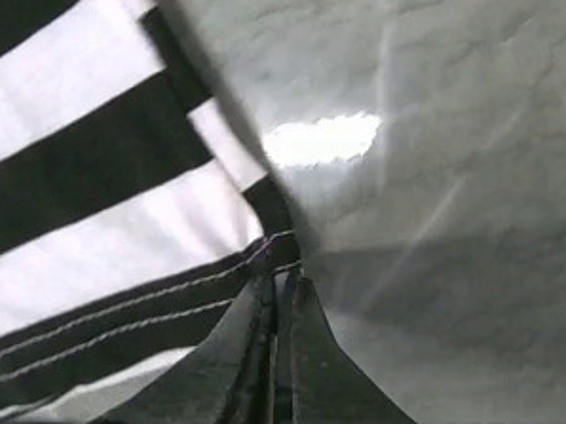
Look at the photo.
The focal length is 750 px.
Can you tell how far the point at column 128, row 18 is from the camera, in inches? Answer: About 5.6 in.
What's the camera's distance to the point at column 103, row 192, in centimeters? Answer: I'd say 16.2 cm.
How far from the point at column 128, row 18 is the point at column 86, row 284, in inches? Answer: About 2.5 in, straight-line.
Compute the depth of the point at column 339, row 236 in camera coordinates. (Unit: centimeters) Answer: It's about 14.7 cm away.
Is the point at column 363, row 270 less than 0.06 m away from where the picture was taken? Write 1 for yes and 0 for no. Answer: 0
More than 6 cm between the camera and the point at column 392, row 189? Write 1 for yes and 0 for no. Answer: 1
